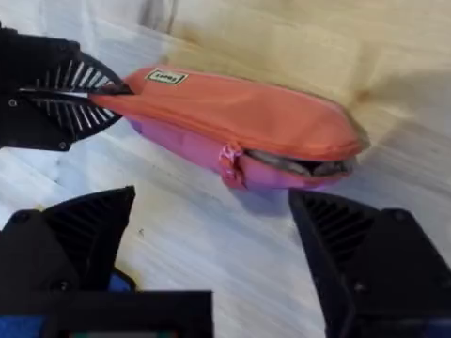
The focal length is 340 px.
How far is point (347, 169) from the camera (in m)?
0.255
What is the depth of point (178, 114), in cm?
26.0
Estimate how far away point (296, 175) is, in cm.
23.2
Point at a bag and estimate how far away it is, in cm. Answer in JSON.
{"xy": [263, 132], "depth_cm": 23.5}
